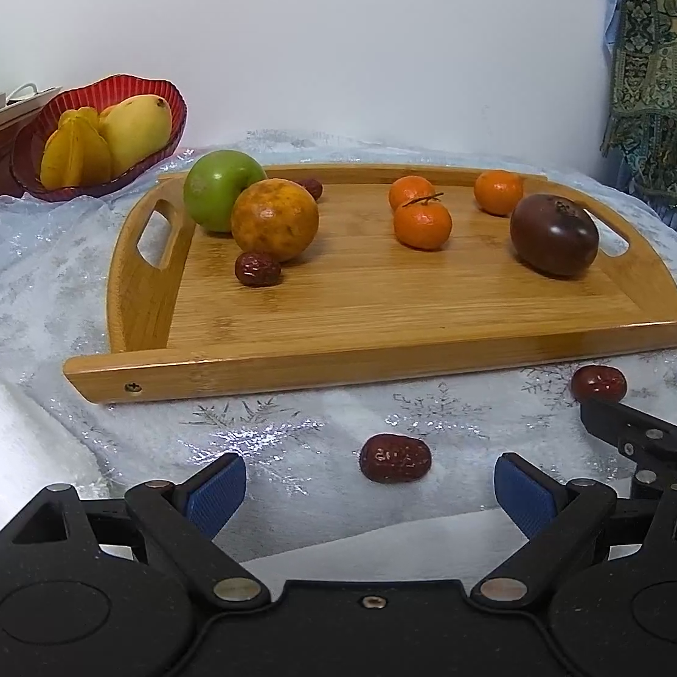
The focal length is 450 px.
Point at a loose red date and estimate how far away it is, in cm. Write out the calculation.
Pixel: (395, 458)
Endpoints: (359, 458), (431, 458)
Size in the image = 431 − 359 = 72 px
Real size ≈ 2.9 cm
Depth = focal length × real size ÷ size in the image = 450 × 2.9 ÷ 72 = 18.1 cm
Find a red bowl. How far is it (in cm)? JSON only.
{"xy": [26, 166], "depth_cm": 36.0}
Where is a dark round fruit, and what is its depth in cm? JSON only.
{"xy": [553, 235], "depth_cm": 27.2}
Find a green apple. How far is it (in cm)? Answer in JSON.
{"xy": [221, 190], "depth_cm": 26.8}
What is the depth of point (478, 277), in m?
0.283
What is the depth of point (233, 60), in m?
0.556
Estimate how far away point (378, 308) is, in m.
0.248
